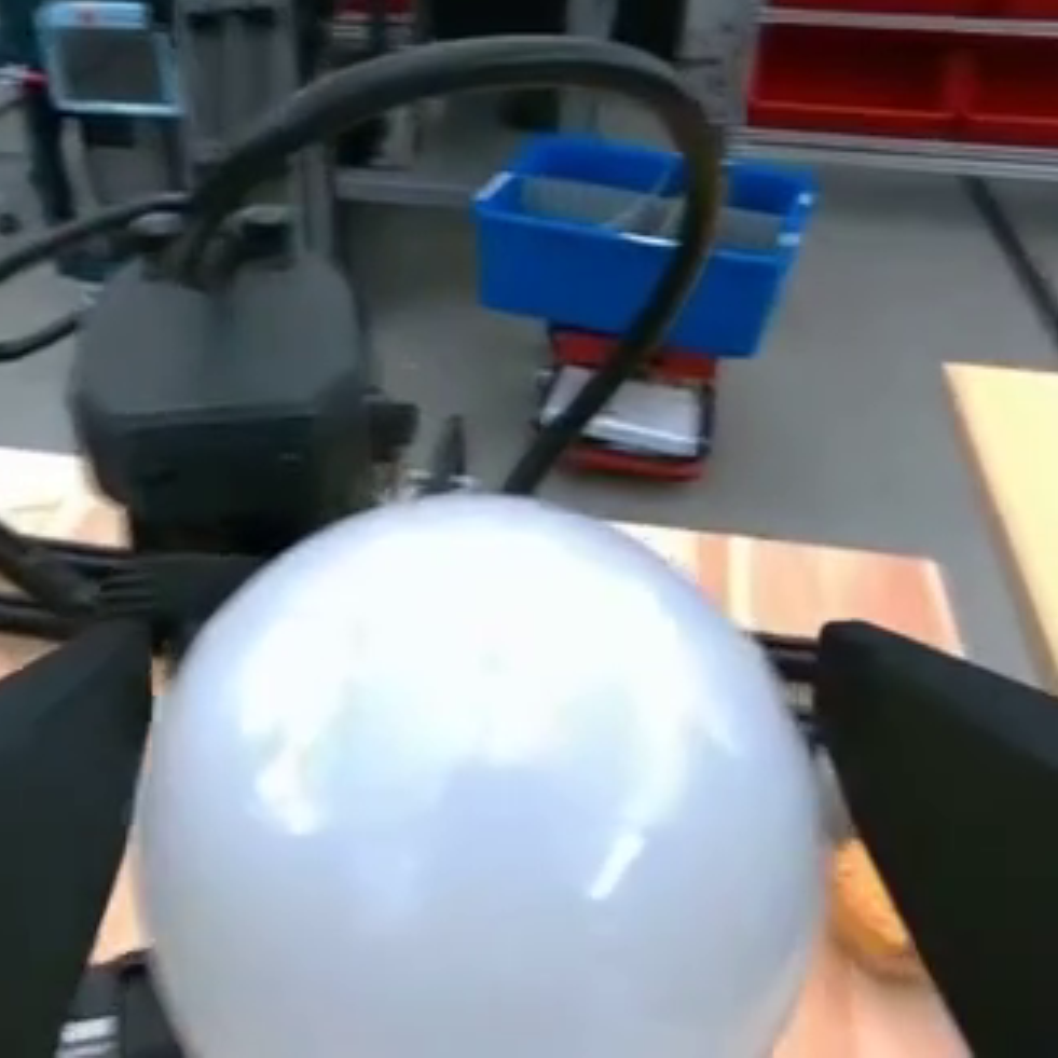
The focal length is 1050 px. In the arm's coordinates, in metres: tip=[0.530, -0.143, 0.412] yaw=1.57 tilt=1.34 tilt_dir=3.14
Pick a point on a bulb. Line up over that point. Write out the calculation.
Bulb: pixel (464, 768)
Going straight down, the gripper lands at: (492, 660)
Error right in the picture ≈ -0.004 m
Error up in the picture ≈ -0.021 m
Picture right, in the arm's axes = (cos(yaw), sin(yaw)) = (cos(1.57), sin(1.57)) = (0.001, 1.000)
Picture up, in the arm's axes = (-sin(yaw), cos(yaw)) = (-1.000, 0.001)
Move = error right × picture right + error up × picture up = -0.004 × (0.001, 1.000) + (-0.021) × (-1.000, 0.001) = (0.021, -0.004) m
New position = tip + move = (0.530, -0.143) + (0.021, -0.004) = (0.551, -0.147) m
Distance to move = √(0.021² + (-0.004)²) = 0.021 m
Lined up already (within 0.02 m)? 0.021 ≥ 0.02, so no
